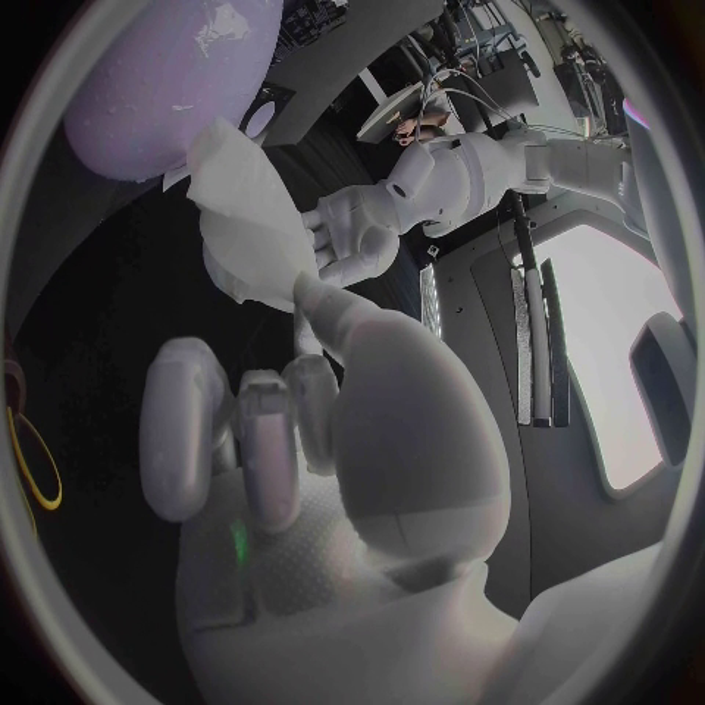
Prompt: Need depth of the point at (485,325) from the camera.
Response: 1.68 metres

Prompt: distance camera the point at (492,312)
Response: 1.69 metres

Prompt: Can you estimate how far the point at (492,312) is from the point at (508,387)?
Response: 0.74 metres

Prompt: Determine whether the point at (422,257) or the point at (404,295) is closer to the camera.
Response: The point at (404,295)

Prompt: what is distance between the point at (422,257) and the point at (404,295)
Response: 1.45 metres

